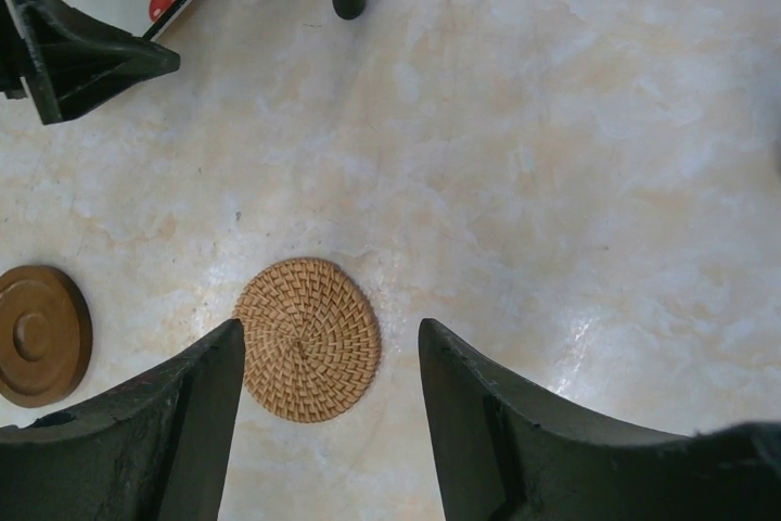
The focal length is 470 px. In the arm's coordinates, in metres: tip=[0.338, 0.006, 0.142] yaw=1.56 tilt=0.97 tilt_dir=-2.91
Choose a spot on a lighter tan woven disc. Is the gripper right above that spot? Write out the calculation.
Lighter tan woven disc: at (303, 309)
Going straight down, the gripper lands at: (406, 311)
Error right in the image: about -0.063 m
Error up in the image: about 0.000 m
Image right, in the arm's axes = (cos(yaw), sin(yaw)) = (cos(1.56), sin(1.56)) = (0.011, 1.000)
Image up, in the arm's axes = (-sin(yaw), cos(yaw)) = (-1.000, 0.011)
Move = error right * image right + error up * image up = -0.063 * (0.011, 1.000) + 0.000 * (-1.000, 0.011) = (-0.001, -0.063) m
New position = tip + move = (0.338, 0.006) + (-0.001, -0.063) = (0.337, -0.057) m
Length of the move = sqrt((-0.001)^2 + (-0.063)^2) = 0.063 m
Lined up (within 0.02 m)? 0.063 >= 0.02, so no
